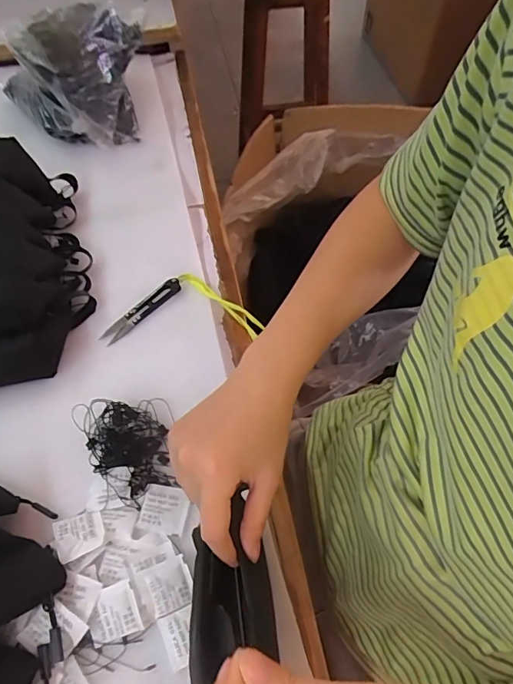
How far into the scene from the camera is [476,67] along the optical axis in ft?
0.885

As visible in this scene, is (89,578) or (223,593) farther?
(89,578)

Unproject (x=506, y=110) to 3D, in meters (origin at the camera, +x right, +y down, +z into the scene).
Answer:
(0.118, -0.104, 0.239)

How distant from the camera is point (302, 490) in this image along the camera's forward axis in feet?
1.535

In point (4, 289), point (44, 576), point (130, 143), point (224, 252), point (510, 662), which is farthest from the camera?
point (130, 143)

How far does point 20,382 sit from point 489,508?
418mm

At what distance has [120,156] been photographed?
0.652 m

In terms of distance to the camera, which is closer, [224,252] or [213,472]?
[213,472]

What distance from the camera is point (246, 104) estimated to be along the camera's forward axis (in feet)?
5.673

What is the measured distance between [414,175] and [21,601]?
1.359ft

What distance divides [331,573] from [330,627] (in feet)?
0.247

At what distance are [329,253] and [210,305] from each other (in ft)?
0.522

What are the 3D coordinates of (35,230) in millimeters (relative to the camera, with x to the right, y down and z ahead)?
(-234, -109, 517)

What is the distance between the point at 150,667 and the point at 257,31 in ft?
5.137

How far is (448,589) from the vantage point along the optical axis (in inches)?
10.97

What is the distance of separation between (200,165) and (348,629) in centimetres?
56.6

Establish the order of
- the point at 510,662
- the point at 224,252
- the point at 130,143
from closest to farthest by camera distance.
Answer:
the point at 510,662 < the point at 224,252 < the point at 130,143

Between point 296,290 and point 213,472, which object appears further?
point 296,290

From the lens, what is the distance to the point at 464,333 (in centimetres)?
26.3

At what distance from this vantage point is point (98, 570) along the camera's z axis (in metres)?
0.353

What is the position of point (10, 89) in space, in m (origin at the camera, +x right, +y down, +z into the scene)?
(-0.330, -0.325, 0.685)

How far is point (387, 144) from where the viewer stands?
1.098 m

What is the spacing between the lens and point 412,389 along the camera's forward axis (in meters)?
0.335
